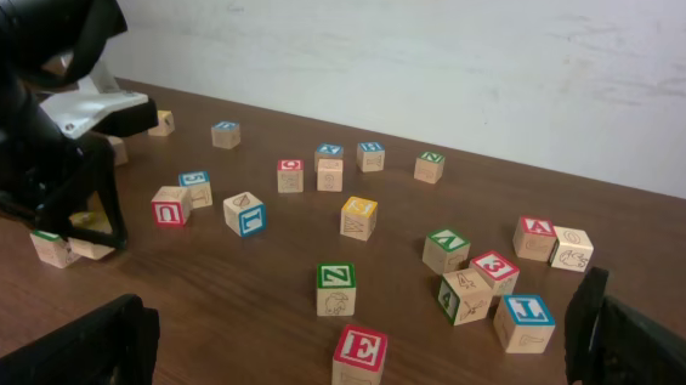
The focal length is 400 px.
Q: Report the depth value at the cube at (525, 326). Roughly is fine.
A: 28 cm.
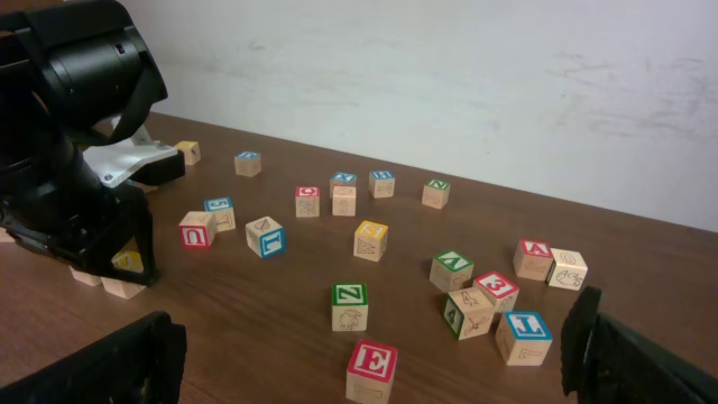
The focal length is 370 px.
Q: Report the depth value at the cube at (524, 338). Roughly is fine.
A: 28 cm.
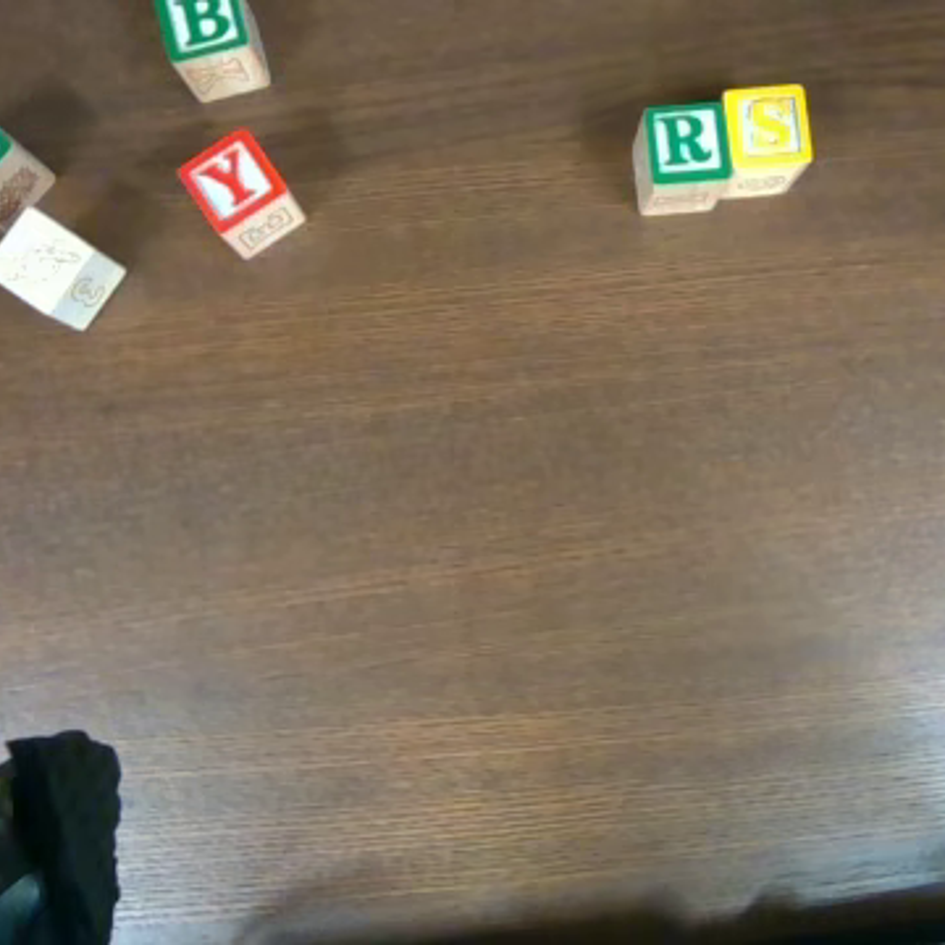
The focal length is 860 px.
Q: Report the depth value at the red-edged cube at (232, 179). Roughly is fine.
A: 31 cm.
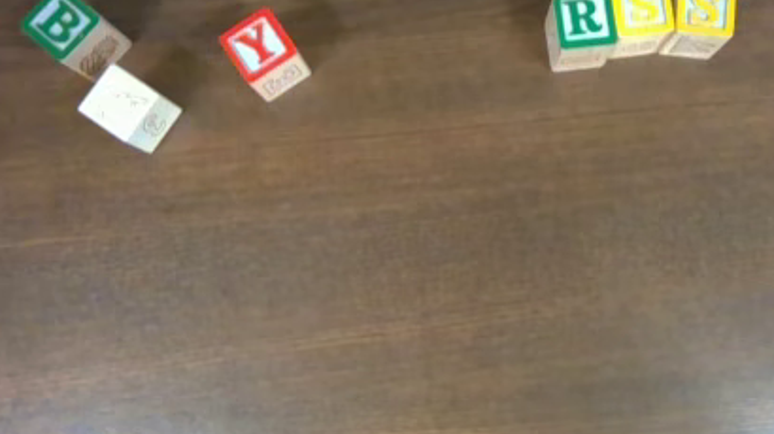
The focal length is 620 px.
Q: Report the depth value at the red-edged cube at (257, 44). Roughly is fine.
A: 31 cm.
